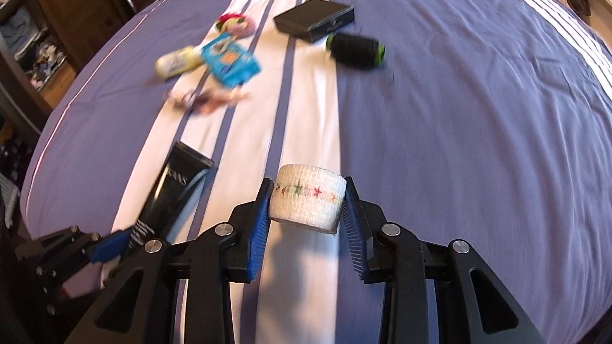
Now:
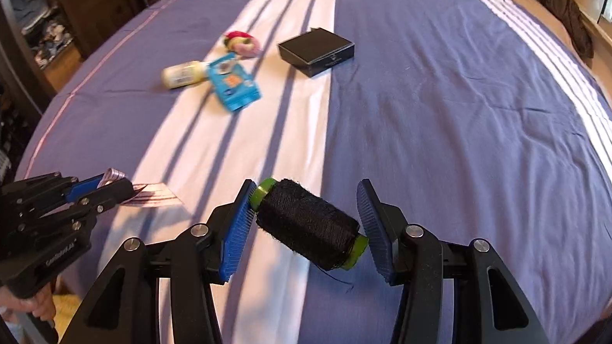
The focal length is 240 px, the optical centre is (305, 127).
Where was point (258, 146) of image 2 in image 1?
[264, 118]
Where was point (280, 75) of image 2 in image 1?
[280, 46]
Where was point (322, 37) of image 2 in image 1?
[318, 6]
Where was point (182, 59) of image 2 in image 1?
[175, 49]
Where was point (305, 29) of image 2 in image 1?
[300, 2]
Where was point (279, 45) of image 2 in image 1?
[275, 19]
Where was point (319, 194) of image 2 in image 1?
[339, 160]
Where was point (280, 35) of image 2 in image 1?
[274, 11]
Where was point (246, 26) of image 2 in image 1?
[239, 10]
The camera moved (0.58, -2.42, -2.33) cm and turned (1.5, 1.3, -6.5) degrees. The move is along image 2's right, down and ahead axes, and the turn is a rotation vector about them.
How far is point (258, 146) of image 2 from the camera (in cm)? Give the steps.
In image 1: (264, 118)
Lens distortion: small
With the camera's turn undone = (264, 118) rotated by (-1.5, -1.3, 6.5) degrees = (259, 119)
Disparity in y = 119 − 146 = -27 px
Pixels from centre = 119 − 127 = -8 px
Depth = (focal length × move down − pixels from centre × move ahead) ÷ disparity = (240 × (-2.42) − (-8) × (-2.33)) ÷ (-27) = (-580.8 − 18.64) ÷ (-27) = -599.44 ÷ (-27) = 22.2 cm
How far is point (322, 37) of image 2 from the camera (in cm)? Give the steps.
In image 1: (318, 6)
Lens distortion: too large to triangulate
Estimated depth ≈ 30.0 cm
